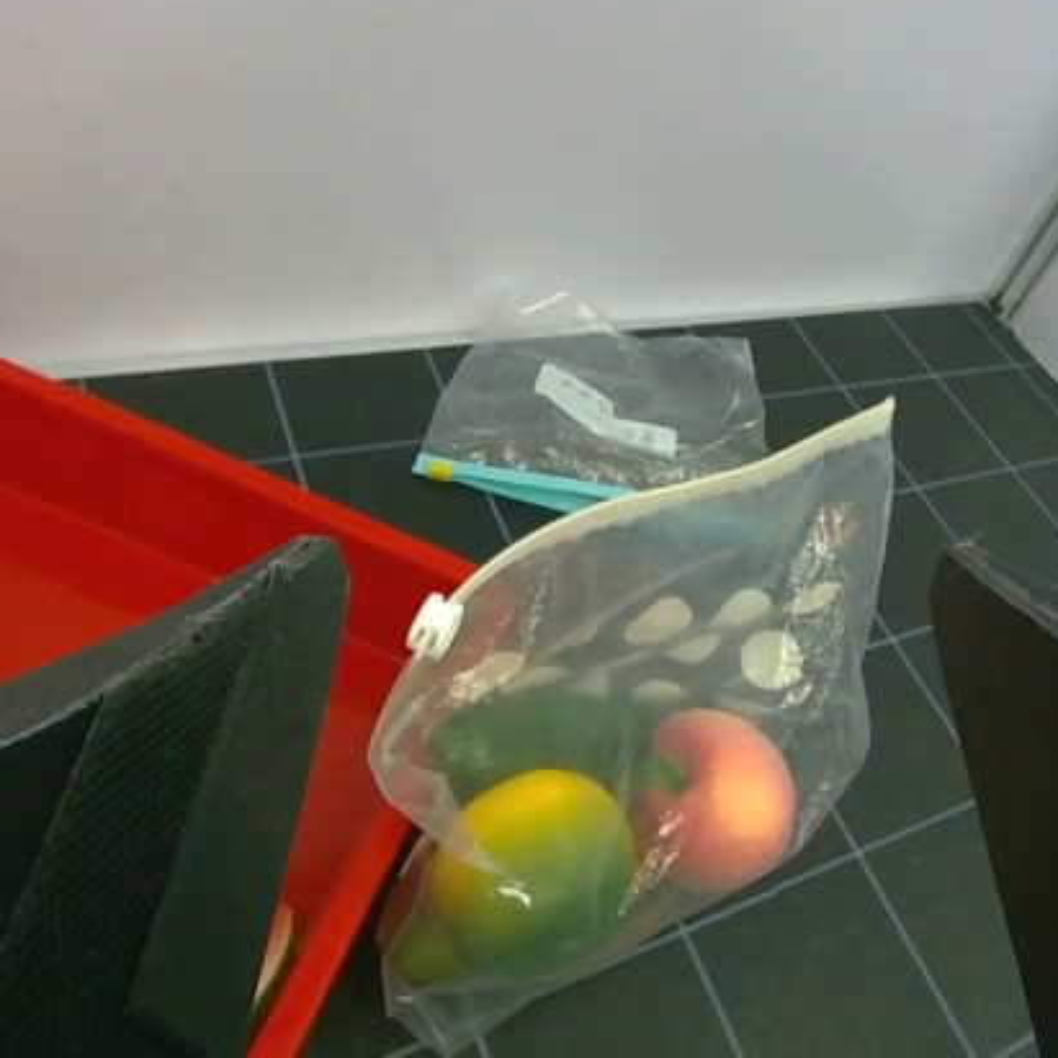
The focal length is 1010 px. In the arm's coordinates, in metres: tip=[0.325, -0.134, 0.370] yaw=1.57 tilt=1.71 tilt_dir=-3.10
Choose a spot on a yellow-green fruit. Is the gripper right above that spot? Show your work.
Yellow-green fruit: at (531, 902)
Spot straight below the gripper: below the image
Gap right in the image ≈ 0.027 m
Gap up in the image ≈ 0.051 m
Image right, in the arm's axes = (cos(yaw), sin(yaw)) = (cos(1.57), sin(1.57)) = (0.001, 1.000)
Image up, in the arm's axes = (-sin(yaw), cos(yaw)) = (-1.000, 0.001)
Move = gap right × image right + gap up × image up = 0.027 × (0.001, 1.000) + 0.051 × (-1.000, 0.001) = (-0.051, 0.027) m
Goal = tip + move = (0.325, -0.134) + (-0.051, 0.027) = (0.274, -0.107) m
Length of the move = √((-0.051)² + 0.027²) = 0.058 m
Lined up (within 0.02 m)? 0.058 ≥ 0.02, so no
